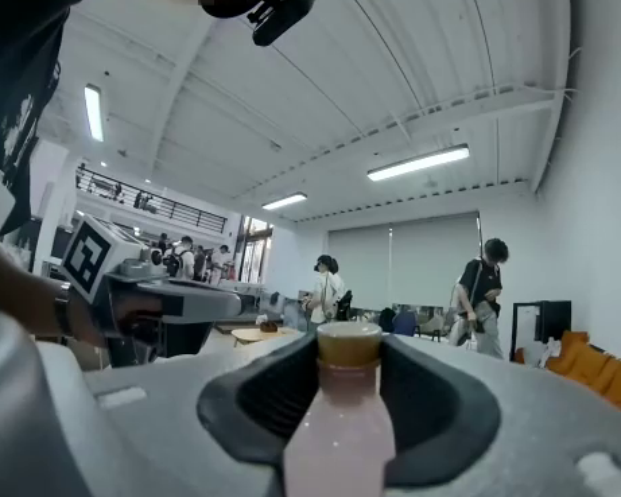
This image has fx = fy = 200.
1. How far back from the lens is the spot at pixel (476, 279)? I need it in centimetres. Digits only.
172.1
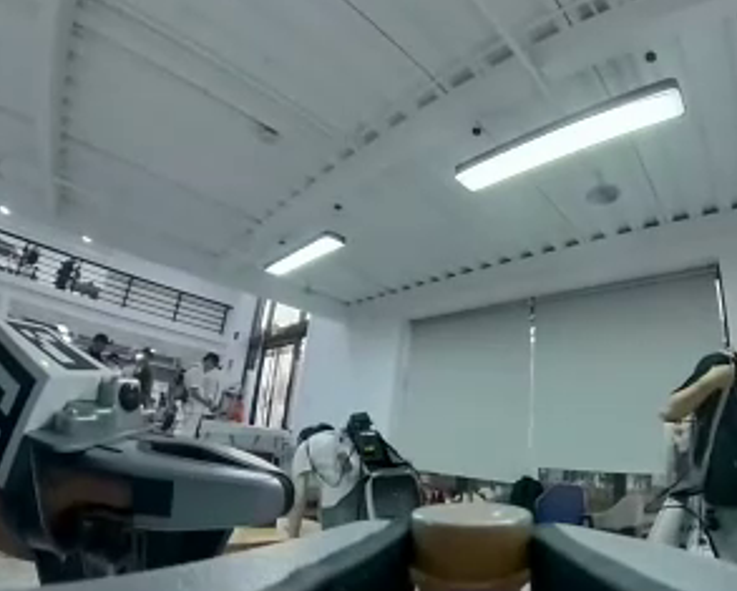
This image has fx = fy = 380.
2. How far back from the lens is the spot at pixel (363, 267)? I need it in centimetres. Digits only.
475.6
